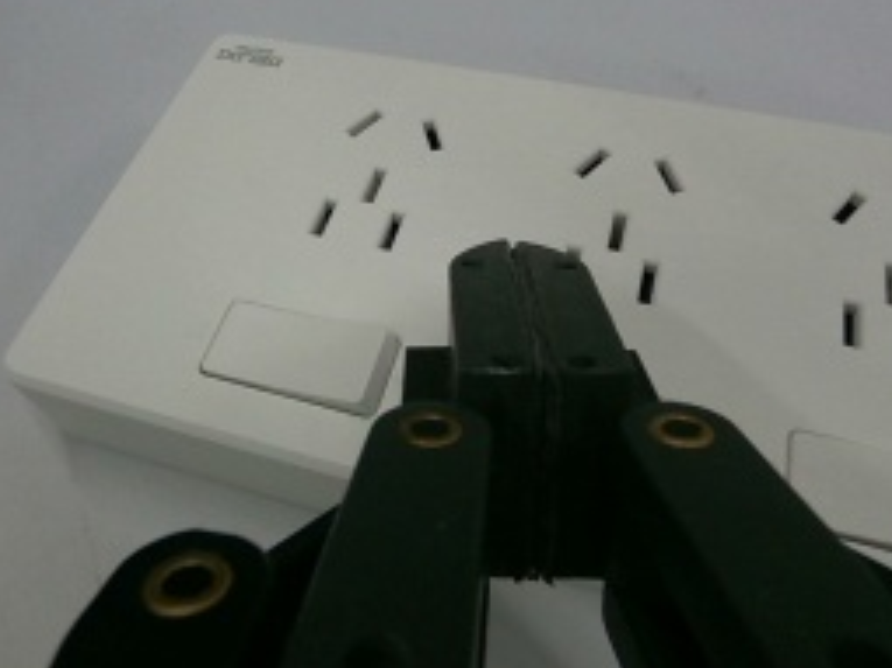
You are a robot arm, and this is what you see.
(1) Tell me the actual length of the blank rocker switch @ (316,358). Measure in m. A rough figure will do.
Solution: about 0.03 m
(2) Estimate depth: the blank rocker switch @ (316,358). Measure in m. A rough figure will do.
Solution: about 0.12 m
